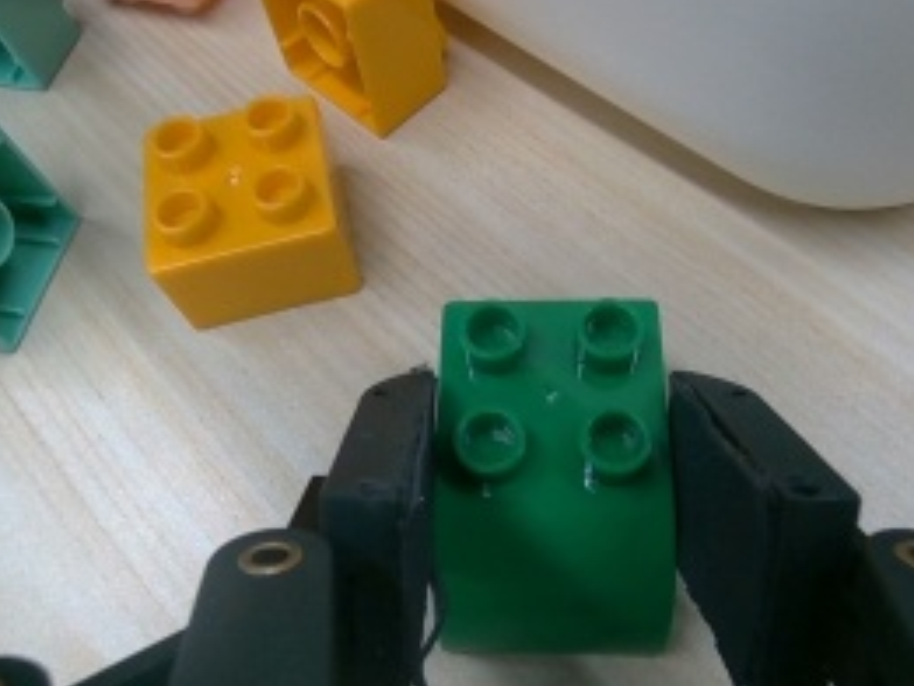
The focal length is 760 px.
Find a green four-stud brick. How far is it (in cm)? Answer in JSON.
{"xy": [551, 488], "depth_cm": 9.0}
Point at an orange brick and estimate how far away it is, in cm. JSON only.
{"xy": [246, 215], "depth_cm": 12.4}
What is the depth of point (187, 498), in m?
0.12
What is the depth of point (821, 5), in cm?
9.6
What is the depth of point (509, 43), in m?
0.16
